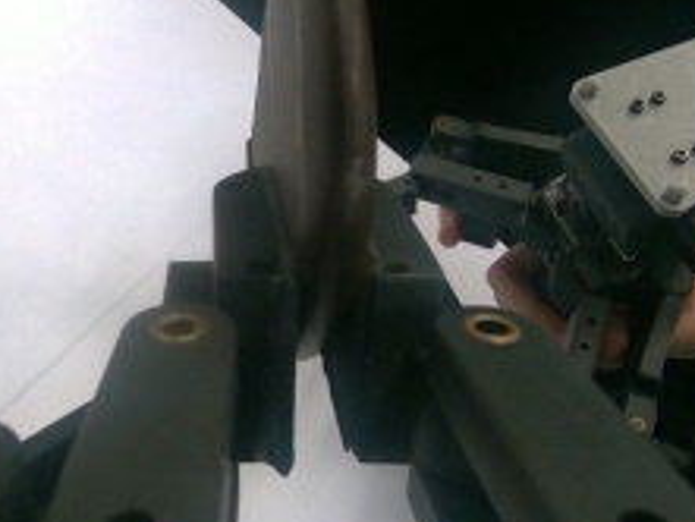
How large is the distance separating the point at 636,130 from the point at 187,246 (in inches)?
8.93

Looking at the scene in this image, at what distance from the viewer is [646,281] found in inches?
10.08

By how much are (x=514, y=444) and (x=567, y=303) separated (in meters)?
0.21

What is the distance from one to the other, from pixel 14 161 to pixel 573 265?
26.2cm

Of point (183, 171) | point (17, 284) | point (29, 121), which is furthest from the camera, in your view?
point (183, 171)

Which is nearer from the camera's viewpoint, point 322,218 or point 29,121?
point 322,218

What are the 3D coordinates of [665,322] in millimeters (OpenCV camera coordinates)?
(108, 22, 251)

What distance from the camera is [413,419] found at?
0.298 feet

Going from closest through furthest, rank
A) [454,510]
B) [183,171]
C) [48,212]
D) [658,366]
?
1. [454,510]
2. [658,366]
3. [48,212]
4. [183,171]

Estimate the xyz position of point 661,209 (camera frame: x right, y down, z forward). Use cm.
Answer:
(9.2, -1.5, 21.8)

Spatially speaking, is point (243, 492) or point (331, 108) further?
point (243, 492)

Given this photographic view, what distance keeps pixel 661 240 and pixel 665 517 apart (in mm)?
206

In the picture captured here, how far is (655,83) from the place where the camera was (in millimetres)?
229

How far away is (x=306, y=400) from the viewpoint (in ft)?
1.16

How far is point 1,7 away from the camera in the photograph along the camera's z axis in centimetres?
38.8

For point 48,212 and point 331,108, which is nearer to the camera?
point 331,108

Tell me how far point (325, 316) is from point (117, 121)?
341mm

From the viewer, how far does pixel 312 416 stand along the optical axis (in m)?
0.35

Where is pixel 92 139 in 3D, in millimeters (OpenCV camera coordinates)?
(-143, -68, 370)

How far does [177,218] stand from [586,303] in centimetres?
21.8

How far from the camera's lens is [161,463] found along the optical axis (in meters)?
0.06

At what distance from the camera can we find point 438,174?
0.28 meters

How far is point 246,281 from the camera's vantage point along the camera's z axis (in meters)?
0.09
